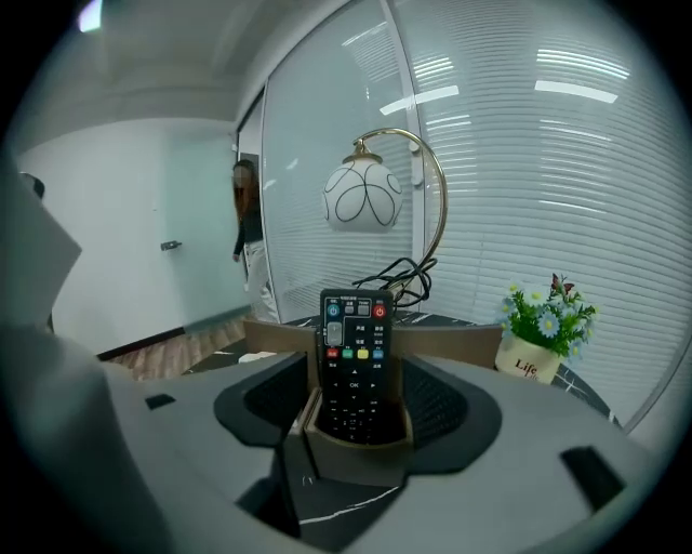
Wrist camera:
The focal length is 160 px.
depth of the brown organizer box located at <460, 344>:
114 mm
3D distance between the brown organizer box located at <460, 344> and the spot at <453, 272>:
357 mm
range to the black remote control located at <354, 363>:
105 mm
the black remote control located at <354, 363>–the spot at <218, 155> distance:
2456 mm
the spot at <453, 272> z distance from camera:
405 mm
